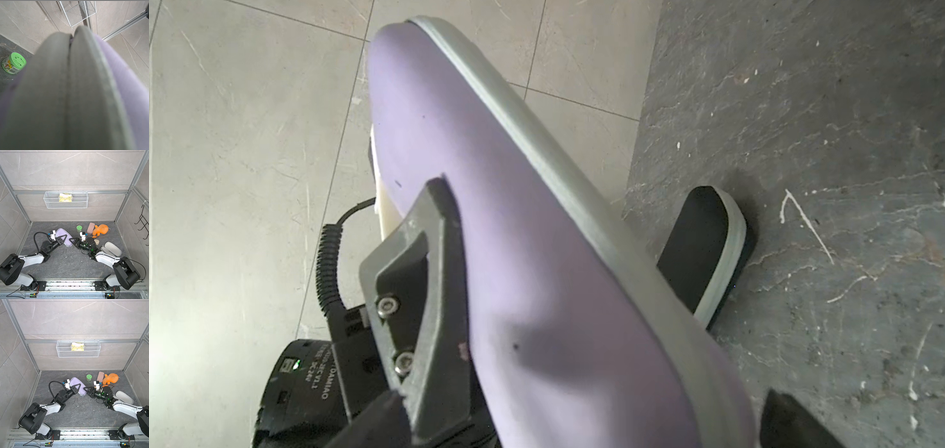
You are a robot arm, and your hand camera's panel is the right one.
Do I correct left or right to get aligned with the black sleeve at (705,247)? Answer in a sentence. Pretty sure it's right.
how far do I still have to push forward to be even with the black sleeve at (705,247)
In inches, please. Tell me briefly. About 9.4 inches, forward only.
